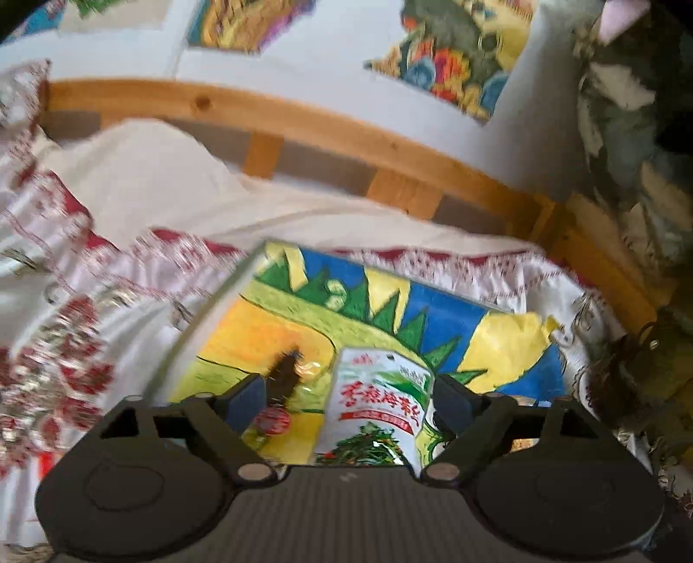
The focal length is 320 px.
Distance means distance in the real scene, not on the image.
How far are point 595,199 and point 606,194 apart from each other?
76 millimetres

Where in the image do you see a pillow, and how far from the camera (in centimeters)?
(143, 173), 32.4 centimeters

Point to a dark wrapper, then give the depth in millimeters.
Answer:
[285,372], 271 millimeters

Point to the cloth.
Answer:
(65, 324)

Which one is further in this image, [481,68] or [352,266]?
[481,68]

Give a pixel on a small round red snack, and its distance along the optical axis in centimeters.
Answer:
(273, 422), 23.2 centimeters

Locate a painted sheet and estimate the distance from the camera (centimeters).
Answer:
(276, 329), 30.8 centimeters

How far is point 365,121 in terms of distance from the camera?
0.42 metres

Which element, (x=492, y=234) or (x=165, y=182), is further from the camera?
(x=492, y=234)

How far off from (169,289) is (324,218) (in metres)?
0.21

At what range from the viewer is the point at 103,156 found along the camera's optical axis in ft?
0.96

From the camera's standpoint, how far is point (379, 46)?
0.39 meters

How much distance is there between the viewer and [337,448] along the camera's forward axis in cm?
21.8

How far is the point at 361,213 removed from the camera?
43.3 centimetres

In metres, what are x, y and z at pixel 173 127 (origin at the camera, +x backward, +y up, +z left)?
(-0.367, 0.253, 0.257)

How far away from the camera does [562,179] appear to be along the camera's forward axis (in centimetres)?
53.6

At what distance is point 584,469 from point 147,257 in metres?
0.37

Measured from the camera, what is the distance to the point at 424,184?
1.564 ft

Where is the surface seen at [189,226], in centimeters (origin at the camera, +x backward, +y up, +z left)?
(-33.9, 8.8, 19.0)

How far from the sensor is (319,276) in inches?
14.27

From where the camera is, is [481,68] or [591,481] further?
[481,68]

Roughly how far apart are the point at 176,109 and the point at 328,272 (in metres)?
0.33
